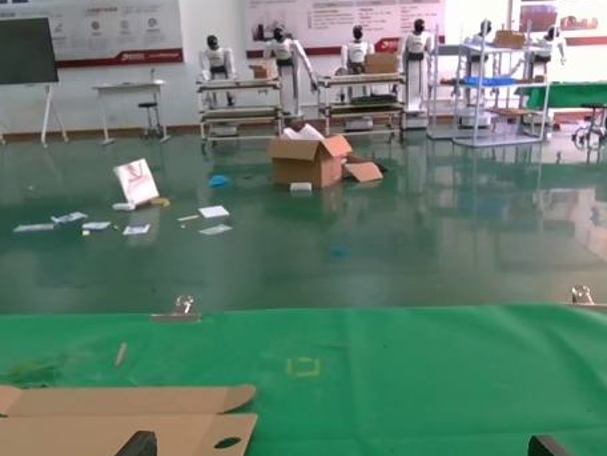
1. Where along the depth axis is pixel (x=431, y=18), counting from the camera?
Options: 21.8 feet | 38.4 feet
21.8 feet
2. distance camera pixel (x=543, y=211)
Options: 27.5 feet | 12.9 feet
12.9 feet
3. Pixel (x=132, y=2) from pixel (x=543, y=211), distance?
Options: 11.7 feet | 18.0 feet | 7.6 feet
18.0 feet
